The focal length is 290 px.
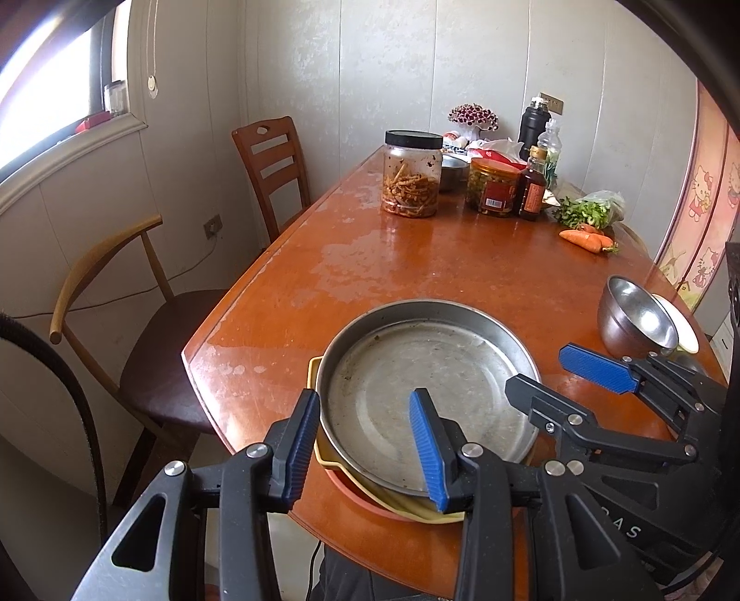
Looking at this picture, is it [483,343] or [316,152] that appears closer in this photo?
[483,343]

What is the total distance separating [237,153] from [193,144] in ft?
1.043

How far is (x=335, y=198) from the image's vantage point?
0.496 metres

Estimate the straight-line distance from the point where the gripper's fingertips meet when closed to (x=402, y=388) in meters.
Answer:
0.049

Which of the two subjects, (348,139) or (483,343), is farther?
(348,139)

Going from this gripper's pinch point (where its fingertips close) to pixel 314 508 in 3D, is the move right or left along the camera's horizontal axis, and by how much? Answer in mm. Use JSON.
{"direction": "left", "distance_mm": 31}

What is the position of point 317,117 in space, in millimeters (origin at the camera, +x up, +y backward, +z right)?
(923, -1010, -219)

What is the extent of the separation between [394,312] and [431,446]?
0.413 ft

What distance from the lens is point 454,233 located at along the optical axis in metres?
0.399

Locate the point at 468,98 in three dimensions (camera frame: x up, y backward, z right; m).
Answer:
(0.930, -0.839, 0.418)

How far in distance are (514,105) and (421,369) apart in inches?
50.16

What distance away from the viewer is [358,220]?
0.419 metres

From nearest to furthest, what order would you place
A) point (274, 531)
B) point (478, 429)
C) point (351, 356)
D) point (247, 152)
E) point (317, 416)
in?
point (317, 416) → point (478, 429) → point (351, 356) → point (274, 531) → point (247, 152)

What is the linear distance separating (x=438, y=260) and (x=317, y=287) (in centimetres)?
15.3

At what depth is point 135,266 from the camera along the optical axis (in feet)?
2.134

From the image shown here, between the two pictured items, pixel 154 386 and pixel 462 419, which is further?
pixel 154 386

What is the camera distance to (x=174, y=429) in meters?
0.829

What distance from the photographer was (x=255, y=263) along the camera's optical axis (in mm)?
331

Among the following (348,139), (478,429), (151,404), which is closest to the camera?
(478,429)

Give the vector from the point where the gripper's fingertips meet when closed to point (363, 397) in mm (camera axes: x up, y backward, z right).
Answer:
(-10, -38, -2)

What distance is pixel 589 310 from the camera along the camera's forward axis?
0.281 meters

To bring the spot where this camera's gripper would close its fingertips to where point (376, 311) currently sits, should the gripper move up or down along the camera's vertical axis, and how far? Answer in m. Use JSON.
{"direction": "up", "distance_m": 0.043}

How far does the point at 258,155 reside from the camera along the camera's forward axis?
87.4 centimetres

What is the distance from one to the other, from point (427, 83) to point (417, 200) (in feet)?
2.977

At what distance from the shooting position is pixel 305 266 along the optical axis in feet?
1.060

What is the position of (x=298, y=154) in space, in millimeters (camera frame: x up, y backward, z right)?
(784, -1117, -316)

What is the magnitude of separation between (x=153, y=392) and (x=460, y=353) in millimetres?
679
